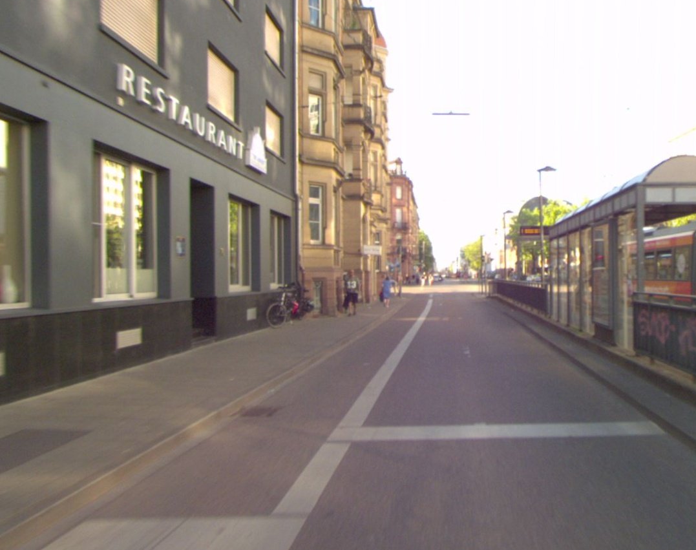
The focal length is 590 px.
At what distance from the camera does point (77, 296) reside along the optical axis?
8.66 meters

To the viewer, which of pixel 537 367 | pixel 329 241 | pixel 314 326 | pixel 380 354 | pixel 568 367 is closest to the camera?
pixel 568 367

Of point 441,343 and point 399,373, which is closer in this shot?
point 399,373

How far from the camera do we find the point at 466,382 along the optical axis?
8765mm

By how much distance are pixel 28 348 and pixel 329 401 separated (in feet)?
11.7

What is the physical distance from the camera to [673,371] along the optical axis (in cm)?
630

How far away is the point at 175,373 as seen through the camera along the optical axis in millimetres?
10152

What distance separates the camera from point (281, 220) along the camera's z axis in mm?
19479

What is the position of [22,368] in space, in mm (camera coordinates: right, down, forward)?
(-3641, 1074, 7537)

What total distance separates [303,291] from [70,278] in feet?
34.7

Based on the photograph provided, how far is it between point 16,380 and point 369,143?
92.4ft

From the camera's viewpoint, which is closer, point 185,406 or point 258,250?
point 185,406

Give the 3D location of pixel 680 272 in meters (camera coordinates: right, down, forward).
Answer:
(11.74, -0.08, 19.06)

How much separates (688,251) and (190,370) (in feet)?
54.2

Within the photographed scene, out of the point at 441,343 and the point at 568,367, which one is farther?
the point at 441,343

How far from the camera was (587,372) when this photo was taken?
29.3 ft

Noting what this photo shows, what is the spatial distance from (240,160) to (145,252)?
4500 mm

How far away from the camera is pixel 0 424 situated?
23.0ft

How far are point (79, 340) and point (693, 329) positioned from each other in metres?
7.78

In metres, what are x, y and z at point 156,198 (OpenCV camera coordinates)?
(-3.27, -1.36, 11.23)

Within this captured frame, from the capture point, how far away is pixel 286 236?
19.7 meters

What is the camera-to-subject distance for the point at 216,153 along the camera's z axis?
13.6m

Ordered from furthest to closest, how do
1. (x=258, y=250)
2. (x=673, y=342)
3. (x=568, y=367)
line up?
(x=258, y=250), (x=568, y=367), (x=673, y=342)
